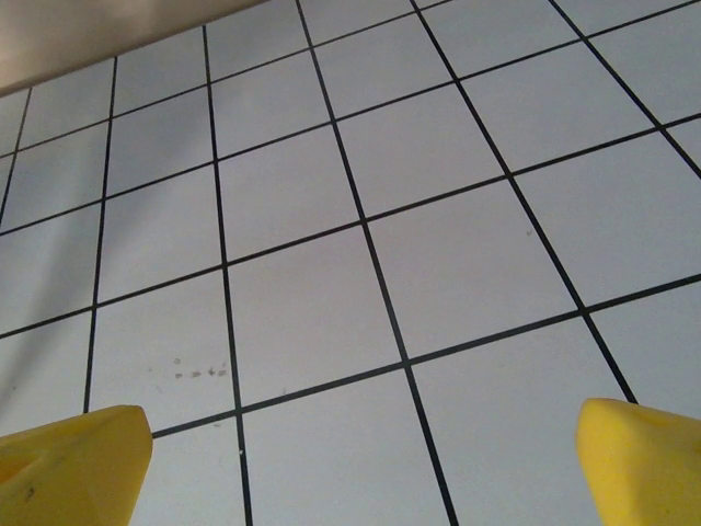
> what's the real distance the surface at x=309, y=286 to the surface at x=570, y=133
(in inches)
8 inches
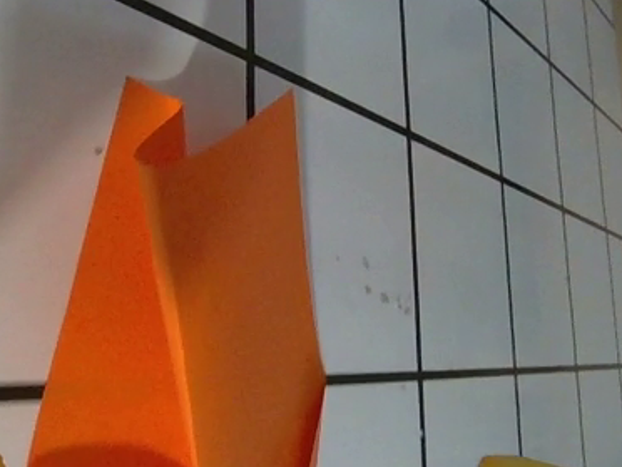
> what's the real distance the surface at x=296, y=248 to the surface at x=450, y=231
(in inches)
5 inches
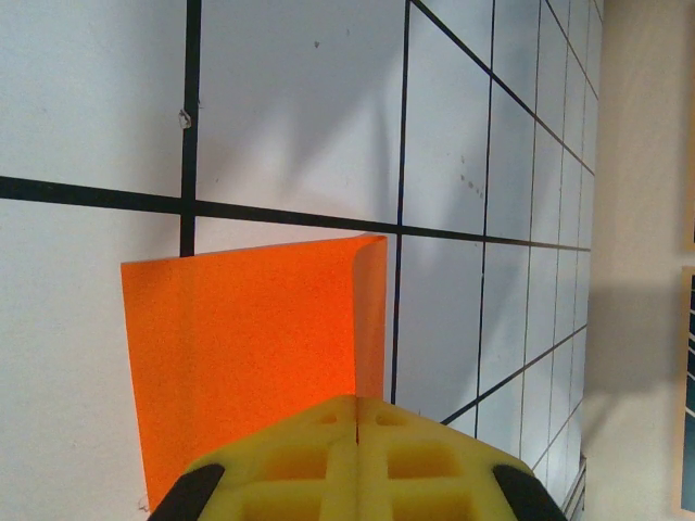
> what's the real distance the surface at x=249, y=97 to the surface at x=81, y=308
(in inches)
3 inches
